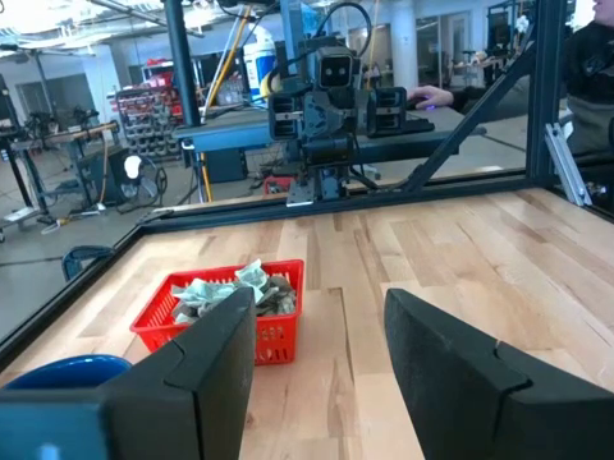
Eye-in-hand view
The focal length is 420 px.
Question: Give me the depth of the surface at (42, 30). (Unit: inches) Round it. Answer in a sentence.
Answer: The z-distance from the camera to the surface at (42, 30) is 125 inches.

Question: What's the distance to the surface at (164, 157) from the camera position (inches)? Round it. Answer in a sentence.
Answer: The range from the camera to the surface at (164, 157) is 144 inches.

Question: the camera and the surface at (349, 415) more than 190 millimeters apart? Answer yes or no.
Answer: yes

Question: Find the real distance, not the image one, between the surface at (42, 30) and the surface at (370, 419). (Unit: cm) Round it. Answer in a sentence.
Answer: The Euclidean distance from the surface at (42, 30) to the surface at (370, 419) measures 398 centimeters.

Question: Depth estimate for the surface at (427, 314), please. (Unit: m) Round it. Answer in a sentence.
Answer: The surface at (427, 314) has a depth from the camera of 0.09 meters.

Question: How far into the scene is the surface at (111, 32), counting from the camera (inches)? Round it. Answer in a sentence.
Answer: The distance from the camera to the surface at (111, 32) is 131 inches.

